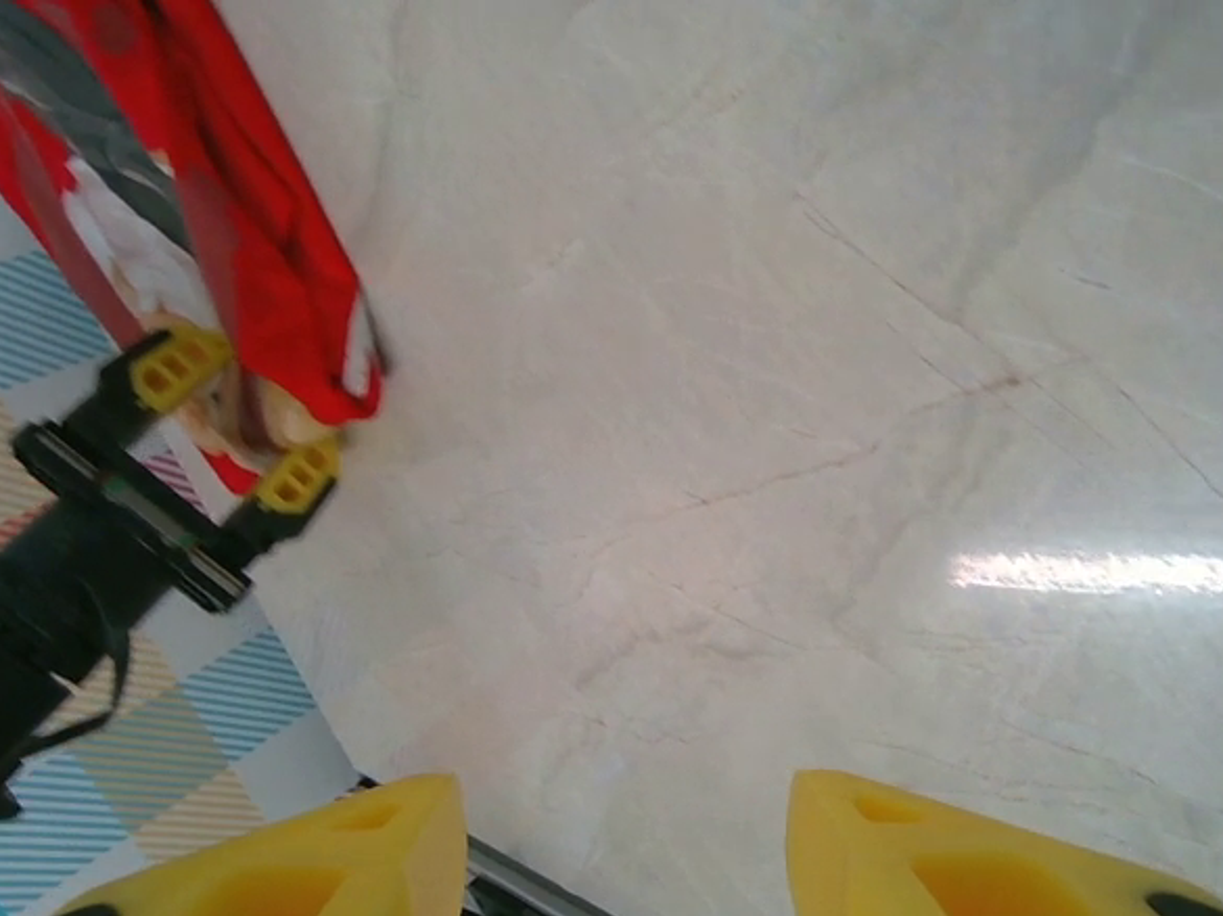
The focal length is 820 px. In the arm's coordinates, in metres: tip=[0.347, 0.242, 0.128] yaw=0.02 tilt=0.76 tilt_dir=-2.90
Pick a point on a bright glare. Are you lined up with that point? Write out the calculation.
Bright glare: at (1040, 574)
Spot straight below the gripper: (1014, 430)
Error right in the image ≈ 0.012 m
Error up in the image ≈ -0.031 m
Image right, in the arm's axes = (cos(yaw), sin(yaw)) = (cos(0.02), sin(0.02)) = (1.000, 0.020)
Image up, in the arm's axes = (-sin(yaw), cos(yaw)) = (-0.020, 1.000)
Move = error right · image right + error up · image up = 0.012 · (1.000, 0.020) + (-0.031) · (-0.020, 1.000) = (0.013, -0.031) m
Goal = tip + move = (0.347, 0.242) + (0.013, -0.031) = (0.360, 0.211) m
Distance to move = √(0.013² + (-0.031)²) = 0.034 m
Lined up (within 0.02 m)? 0.034 ≥ 0.02, so no
